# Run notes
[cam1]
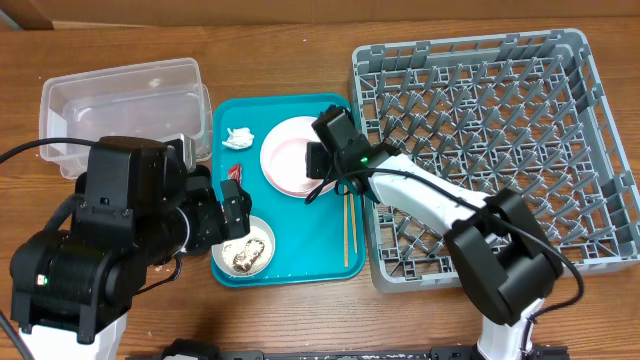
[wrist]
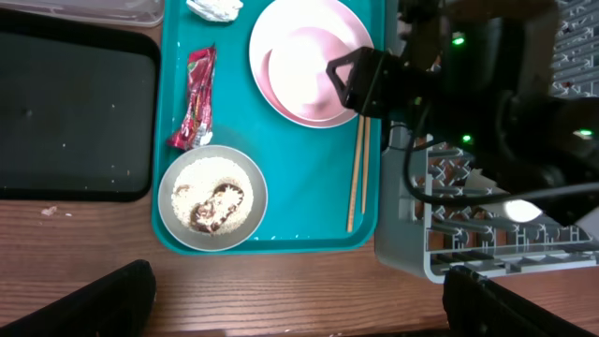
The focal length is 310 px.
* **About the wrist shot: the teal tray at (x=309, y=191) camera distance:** 0.428 m.
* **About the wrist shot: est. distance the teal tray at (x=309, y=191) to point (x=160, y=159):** 0.195 m.
